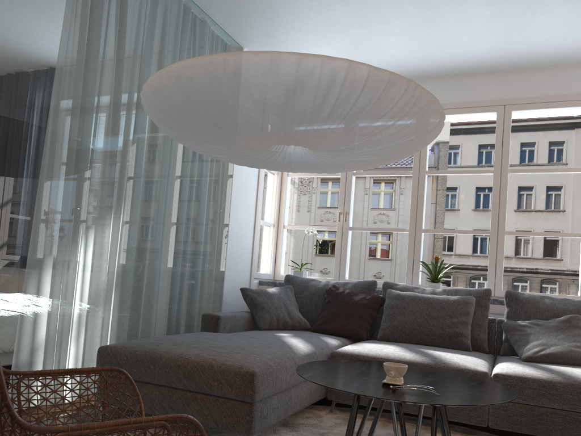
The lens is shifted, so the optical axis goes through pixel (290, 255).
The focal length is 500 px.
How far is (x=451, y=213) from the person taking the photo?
58527mm

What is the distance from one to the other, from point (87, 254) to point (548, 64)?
390cm

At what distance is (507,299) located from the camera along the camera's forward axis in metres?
3.66

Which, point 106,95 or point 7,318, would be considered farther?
point 106,95

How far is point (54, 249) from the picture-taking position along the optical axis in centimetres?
264

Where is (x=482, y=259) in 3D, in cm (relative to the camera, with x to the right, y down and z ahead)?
(2150, 44, 5618)

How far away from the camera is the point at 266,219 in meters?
39.2

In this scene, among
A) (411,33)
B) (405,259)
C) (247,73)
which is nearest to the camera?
(247,73)

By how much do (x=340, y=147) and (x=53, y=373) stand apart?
4.91ft

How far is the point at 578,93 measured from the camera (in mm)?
4104

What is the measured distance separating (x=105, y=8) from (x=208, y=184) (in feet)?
4.65

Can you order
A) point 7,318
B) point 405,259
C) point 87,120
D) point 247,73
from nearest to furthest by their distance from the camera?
point 247,73, point 7,318, point 87,120, point 405,259

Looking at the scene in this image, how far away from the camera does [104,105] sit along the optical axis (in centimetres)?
291

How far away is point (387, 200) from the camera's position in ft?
202

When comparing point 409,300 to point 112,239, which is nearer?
point 112,239

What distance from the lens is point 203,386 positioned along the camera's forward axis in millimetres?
2398

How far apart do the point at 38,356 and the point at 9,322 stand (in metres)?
0.26

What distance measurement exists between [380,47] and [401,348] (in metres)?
2.45

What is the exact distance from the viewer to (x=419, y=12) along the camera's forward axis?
3.56 metres

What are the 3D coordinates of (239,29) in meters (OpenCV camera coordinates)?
(-0.41, -1.80, 4.00)

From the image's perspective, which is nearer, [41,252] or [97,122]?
[41,252]

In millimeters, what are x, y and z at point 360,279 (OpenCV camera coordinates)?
(8652, 2966, 62459)

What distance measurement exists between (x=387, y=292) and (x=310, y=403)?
127 cm
